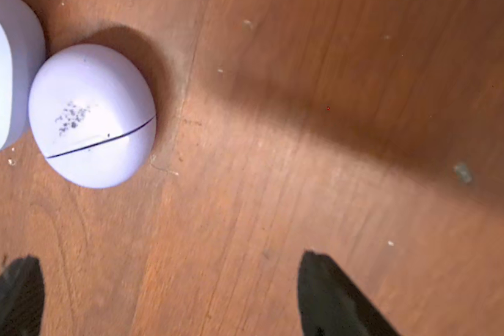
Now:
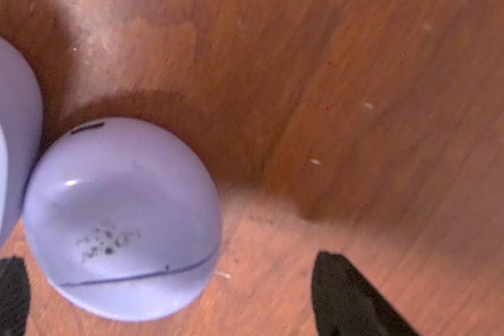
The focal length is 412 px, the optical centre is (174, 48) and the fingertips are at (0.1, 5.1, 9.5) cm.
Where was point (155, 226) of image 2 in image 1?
[102, 108]
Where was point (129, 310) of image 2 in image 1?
[93, 178]
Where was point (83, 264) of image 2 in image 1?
[60, 137]
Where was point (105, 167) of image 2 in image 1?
[73, 72]
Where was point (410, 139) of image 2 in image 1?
[281, 45]
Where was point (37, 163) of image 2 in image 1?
[36, 74]
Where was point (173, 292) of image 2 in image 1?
[112, 155]
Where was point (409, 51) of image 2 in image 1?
out of view
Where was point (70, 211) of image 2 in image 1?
[51, 100]
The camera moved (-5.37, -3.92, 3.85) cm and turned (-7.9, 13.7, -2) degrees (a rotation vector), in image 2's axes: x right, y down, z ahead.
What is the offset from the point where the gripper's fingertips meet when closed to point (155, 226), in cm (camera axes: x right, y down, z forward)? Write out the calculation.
In image 1: (102, 108)
Lens distortion: small
Without the rotation = (102, 108) rotated by (7.9, -13.7, 2) degrees = (-6, 48)
Shift in y = 48 - 226 = -178 px
Pixels from centre = 48 - 48 = 0 px
Depth = (focal length * move down - pixels from centre * move ahead) / shift = (412 * (-3.92) - 0 * 3.85) / (-178) = (-1615.04 - 0) / (-178) = -1615.04 / (-178) = 9.1 cm
Right of the camera ~ -0.4 cm
Down from the camera ~ 3.7 cm
Offset = (right, down, depth) - fingertips = (-0.4, 3.7, 9.1) - (0.1, 5.1, 9.5) = (-0.5, -1.4, -0.4) cm
Between the fingers? maybe
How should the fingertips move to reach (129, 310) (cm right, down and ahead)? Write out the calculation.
In image 1: (93, 178)
Lens distortion: small
Without the rotation = (93, 178) rotated by (7.9, -13.7, 2) degrees = (-16, 121)
Shift in y = 121 - 310 = -189 px
Pixels from centre = 121 - 48 = 73 px
Depth = (focal length * move down - pixels from centre * move ahead) / shift = (412 * (-3.92) - 73 * 3.85) / (-189) = (-1615.04 - 281.05) / (-189) = -1896.09 / (-189) = 10.0 cm
Right of the camera ~ -1.1 cm
Down from the camera ~ 5.9 cm
Offset = (right, down, depth) - fingertips = (-1.1, 5.9, 10.0) - (0.1, 5.1, 9.5) = (-1.2, 0.8, 0.5) cm
Between the fingers? maybe
